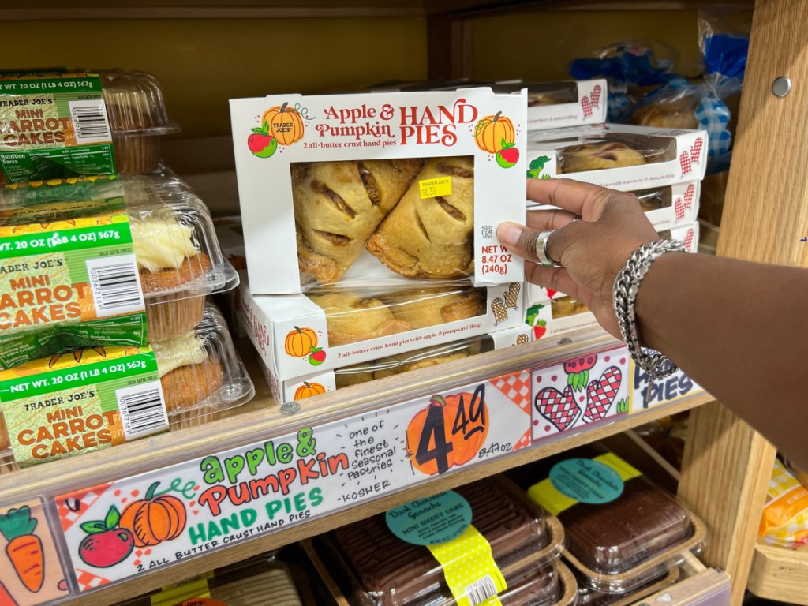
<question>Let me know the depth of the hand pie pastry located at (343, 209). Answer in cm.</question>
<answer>Depth: 52.6 centimetres.</answer>
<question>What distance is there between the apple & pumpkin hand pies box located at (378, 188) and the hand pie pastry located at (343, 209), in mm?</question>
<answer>It's about 25 millimetres.</answer>
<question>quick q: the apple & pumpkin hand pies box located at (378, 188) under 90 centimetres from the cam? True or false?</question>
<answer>true</answer>
